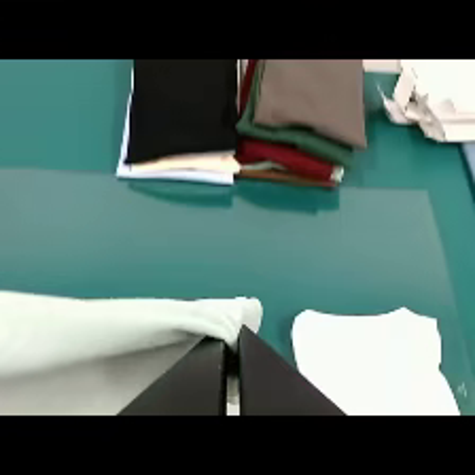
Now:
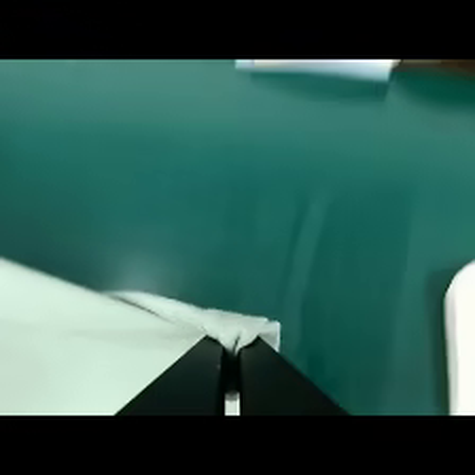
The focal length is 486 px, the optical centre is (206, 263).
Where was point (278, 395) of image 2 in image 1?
on the gripper
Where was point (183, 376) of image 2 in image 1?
on the gripper
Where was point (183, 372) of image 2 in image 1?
on the gripper
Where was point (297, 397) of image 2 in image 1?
on the gripper
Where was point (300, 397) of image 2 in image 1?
on the gripper
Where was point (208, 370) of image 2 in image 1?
on the gripper
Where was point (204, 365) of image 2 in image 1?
on the gripper
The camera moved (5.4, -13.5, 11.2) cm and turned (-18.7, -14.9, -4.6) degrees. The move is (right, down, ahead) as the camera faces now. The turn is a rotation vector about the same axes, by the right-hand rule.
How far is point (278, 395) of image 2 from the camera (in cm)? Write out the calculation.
Match in image 1: it moves with the camera, so can't triangulate
Depth ≈ 11.1 cm
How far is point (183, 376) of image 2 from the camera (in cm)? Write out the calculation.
Match in image 1: it moves with the camera, so can't triangulate
Depth ≈ 12.3 cm
